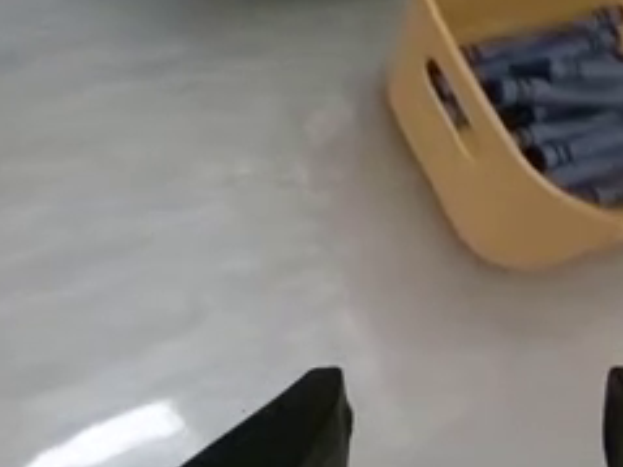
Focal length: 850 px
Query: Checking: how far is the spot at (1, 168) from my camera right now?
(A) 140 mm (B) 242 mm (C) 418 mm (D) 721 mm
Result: B
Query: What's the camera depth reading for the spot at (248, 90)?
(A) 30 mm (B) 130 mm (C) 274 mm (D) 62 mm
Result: C
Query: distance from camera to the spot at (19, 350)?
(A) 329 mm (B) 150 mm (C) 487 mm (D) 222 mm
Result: D
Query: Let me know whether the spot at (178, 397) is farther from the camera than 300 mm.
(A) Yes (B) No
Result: B
